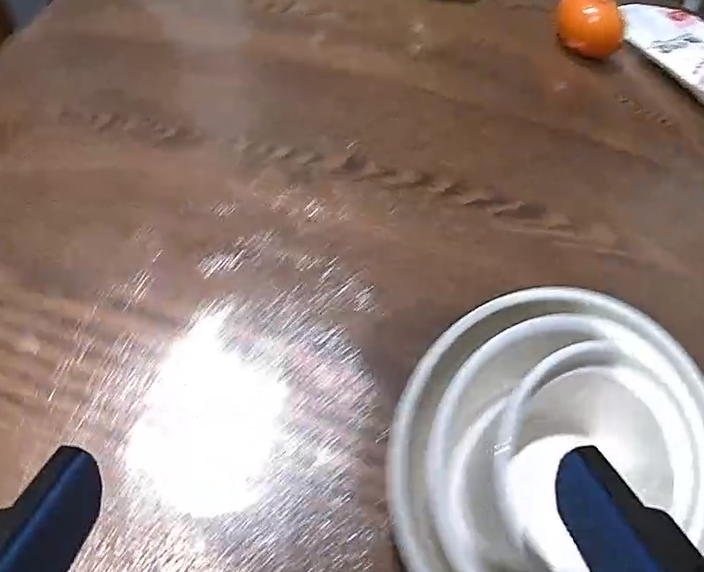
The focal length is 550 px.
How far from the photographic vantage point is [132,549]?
7.47 inches

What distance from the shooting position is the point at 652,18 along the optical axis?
435mm

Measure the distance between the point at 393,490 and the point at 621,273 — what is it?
0.669ft

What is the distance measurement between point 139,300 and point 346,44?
0.234 metres

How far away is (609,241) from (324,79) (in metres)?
0.205

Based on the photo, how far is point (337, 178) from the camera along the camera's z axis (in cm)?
29.6

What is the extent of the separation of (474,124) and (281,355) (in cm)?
19.6

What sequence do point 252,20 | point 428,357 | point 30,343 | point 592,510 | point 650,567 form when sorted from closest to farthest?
point 650,567 → point 592,510 → point 428,357 → point 30,343 → point 252,20

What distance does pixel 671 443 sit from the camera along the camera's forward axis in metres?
0.182

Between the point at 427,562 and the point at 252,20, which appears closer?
the point at 427,562

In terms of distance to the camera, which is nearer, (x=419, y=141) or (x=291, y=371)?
(x=291, y=371)

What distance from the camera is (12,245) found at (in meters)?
0.252

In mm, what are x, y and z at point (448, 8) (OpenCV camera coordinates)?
(81, -229, 405)

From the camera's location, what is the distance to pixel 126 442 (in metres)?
0.212

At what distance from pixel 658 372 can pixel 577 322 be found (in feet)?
0.132

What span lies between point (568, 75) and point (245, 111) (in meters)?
0.248

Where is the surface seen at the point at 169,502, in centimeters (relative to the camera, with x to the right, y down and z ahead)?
(-7.4, 8.8, 20.2)

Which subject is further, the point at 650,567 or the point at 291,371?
the point at 291,371

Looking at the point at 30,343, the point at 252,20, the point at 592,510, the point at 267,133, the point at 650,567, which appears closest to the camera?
the point at 650,567

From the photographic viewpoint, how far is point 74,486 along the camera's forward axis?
9.3 centimetres

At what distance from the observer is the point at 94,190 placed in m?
0.276

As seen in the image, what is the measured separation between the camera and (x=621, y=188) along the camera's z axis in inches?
12.72

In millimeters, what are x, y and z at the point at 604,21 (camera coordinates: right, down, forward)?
(199, -207, 359)
